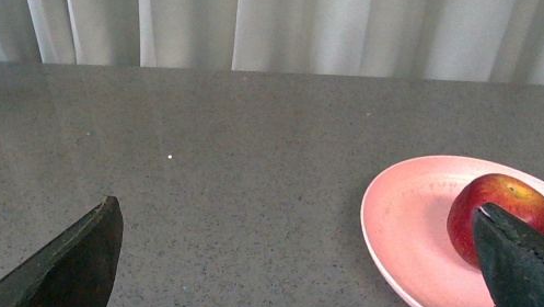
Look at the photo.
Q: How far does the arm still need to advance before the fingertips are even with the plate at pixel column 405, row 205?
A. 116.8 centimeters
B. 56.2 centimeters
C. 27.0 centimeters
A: C
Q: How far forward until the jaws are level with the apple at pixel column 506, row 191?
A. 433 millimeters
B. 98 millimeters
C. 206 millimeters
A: C
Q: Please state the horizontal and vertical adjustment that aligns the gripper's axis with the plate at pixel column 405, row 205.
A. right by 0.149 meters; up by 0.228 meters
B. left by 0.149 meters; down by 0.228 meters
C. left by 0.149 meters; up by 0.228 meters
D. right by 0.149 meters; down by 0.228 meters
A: D
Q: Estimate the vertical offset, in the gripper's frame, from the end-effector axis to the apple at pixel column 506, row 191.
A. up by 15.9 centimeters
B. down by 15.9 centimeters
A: B
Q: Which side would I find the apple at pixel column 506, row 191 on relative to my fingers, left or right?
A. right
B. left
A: A
